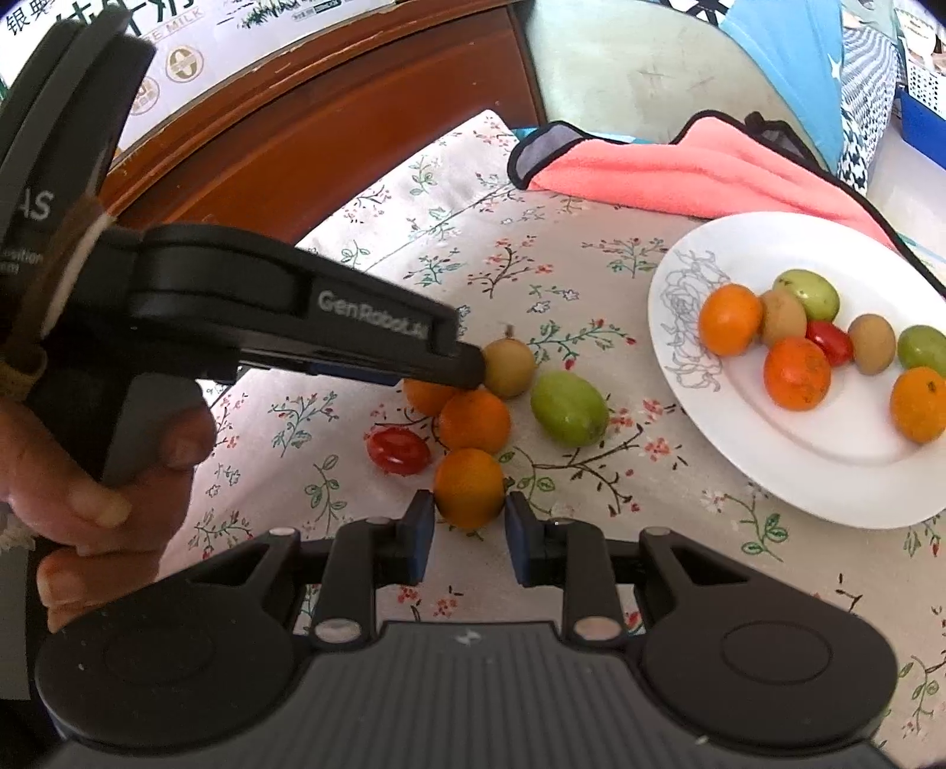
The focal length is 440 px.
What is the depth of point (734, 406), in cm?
15.8
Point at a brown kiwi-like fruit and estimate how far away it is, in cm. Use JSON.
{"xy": [509, 368], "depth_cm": 19.5}
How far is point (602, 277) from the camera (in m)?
0.239
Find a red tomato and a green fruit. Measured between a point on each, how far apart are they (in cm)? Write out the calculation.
Red tomato: pixel (398, 451), depth: about 19.1 cm
Green fruit: pixel (569, 409), depth: about 16.8 cm
Difference in the image plane: about 7.3 cm
Depth difference = 19.1 - 16.8 = 2.3 cm
Distance = sqrt(difference in the image plane^2 + depth difference^2) = sqrt(7.3^2 + 2.3^2) = 7.7 cm
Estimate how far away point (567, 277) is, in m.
0.246
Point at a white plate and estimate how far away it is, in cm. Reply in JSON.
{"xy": [840, 474], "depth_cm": 12.6}
